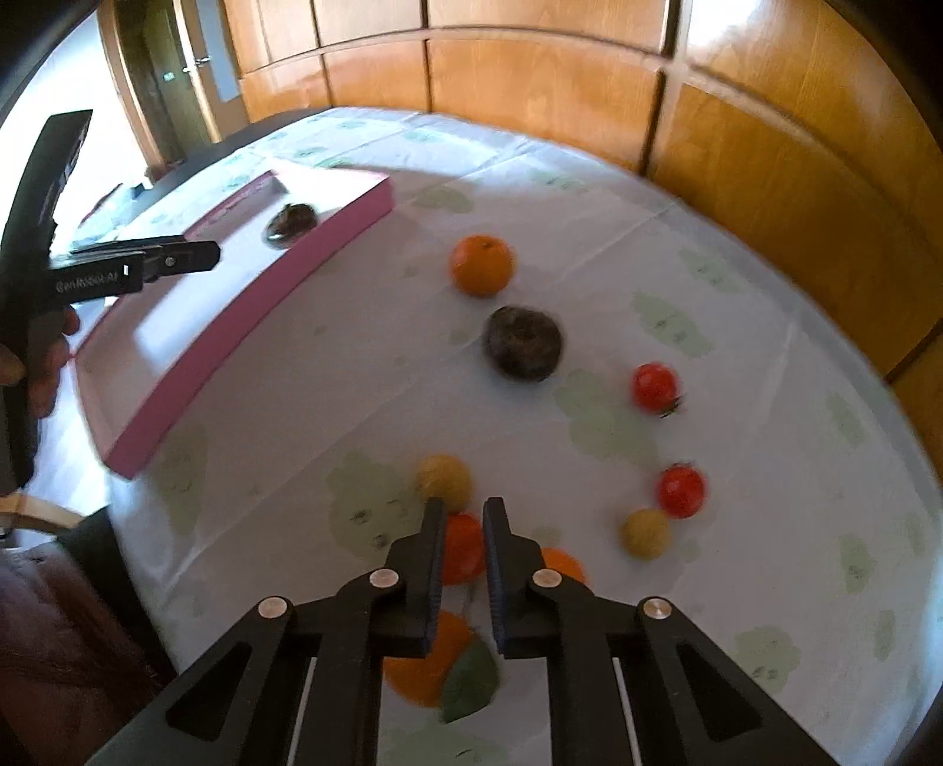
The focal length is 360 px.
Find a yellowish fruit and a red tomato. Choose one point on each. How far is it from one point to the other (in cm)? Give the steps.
Yellowish fruit: pixel (444, 481), depth: about 14.4 cm
Red tomato: pixel (463, 548), depth: about 12.9 cm
Difference across the image: about 2.4 cm
Depth difference = 14.4 - 12.9 = 1.5 cm
Total distance = sqrt(difference across the image^2 + depth difference^2) = sqrt(2.4^2 + 1.5^2) = 2.8 cm
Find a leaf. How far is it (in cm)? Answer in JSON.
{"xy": [471, 683], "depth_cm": 9.4}
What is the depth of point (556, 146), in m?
0.346
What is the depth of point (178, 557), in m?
0.141
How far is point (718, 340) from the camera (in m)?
0.206
